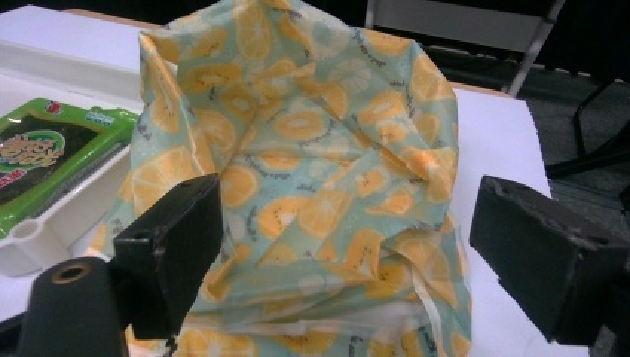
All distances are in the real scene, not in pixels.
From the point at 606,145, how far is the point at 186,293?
5.030 feet

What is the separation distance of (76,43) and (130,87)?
20.8 cm

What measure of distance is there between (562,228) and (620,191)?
60.35 inches

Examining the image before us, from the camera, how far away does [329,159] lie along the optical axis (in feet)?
0.94

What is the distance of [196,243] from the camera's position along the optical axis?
0.07 meters

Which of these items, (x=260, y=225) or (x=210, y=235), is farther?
(x=260, y=225)

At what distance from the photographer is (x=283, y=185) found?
0.895 feet

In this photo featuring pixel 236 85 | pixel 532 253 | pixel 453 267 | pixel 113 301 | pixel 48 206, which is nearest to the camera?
pixel 113 301

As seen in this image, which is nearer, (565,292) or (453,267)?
(565,292)

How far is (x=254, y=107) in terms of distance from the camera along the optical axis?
0.32 metres

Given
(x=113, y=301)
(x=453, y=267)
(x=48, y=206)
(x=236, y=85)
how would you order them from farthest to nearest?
(x=236, y=85)
(x=48, y=206)
(x=453, y=267)
(x=113, y=301)

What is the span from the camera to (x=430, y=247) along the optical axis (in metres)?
0.20

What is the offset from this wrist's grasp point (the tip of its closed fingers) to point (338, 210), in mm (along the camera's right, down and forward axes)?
(8, 13, 107)

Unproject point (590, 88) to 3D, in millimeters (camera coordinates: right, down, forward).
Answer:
(1516, -496, 1751)

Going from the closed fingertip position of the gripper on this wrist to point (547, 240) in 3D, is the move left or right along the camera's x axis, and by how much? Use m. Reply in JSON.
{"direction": "right", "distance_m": 0.040}

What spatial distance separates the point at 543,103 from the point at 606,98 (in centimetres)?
36.2

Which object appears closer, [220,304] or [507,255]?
[507,255]

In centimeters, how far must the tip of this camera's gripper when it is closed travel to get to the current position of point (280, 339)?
10.6

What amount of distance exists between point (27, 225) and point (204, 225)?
0.604 feet

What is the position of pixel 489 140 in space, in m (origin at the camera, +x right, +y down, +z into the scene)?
(0.180, -0.040, 0.329)

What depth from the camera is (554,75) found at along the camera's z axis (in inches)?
72.72

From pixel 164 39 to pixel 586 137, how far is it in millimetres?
1795

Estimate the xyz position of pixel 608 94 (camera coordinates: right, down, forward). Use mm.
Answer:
(1562, -449, 1698)

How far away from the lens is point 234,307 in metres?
0.15

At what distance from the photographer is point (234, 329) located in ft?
0.53

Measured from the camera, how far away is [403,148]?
0.24 metres

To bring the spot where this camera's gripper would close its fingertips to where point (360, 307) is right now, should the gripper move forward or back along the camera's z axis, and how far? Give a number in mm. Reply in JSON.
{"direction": "forward", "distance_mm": 75}
